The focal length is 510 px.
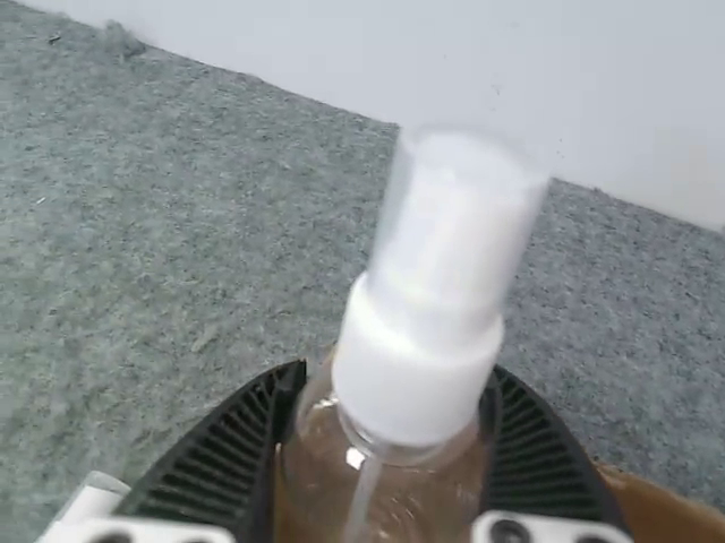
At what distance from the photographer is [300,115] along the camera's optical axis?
0.397m

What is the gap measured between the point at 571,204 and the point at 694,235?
86mm

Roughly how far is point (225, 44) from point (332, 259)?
225 millimetres

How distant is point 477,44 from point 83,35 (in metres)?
0.331

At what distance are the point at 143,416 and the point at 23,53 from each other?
34.5 cm

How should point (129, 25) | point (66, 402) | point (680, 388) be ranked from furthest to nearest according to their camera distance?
1. point (129, 25)
2. point (680, 388)
3. point (66, 402)

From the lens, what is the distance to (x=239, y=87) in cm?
41.0

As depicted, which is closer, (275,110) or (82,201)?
(82,201)

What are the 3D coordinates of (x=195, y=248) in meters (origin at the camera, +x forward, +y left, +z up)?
(0.300, 0.104, 0.014)

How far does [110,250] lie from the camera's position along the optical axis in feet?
0.951

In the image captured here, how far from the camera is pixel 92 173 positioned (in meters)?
0.328

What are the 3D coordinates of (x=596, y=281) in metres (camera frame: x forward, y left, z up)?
(0.331, -0.144, -0.006)

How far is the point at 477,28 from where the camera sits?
0.331 m

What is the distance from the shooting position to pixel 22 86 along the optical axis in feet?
1.242

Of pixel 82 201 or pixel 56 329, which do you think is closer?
pixel 56 329

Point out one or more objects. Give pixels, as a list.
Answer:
- clear bottle [425, 339]

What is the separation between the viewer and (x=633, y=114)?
33.0 cm

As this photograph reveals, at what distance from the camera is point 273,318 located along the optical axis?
0.278 metres
